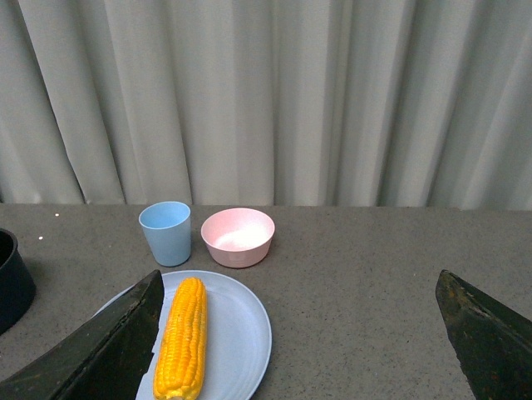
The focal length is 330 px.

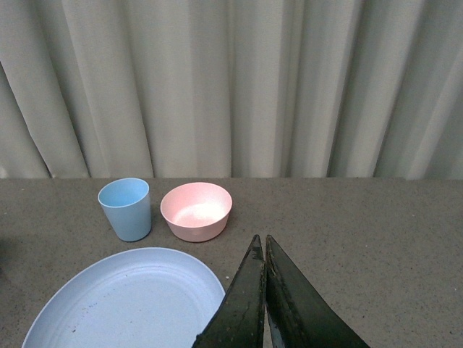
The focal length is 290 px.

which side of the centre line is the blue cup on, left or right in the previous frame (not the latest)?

left

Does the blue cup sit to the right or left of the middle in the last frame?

left

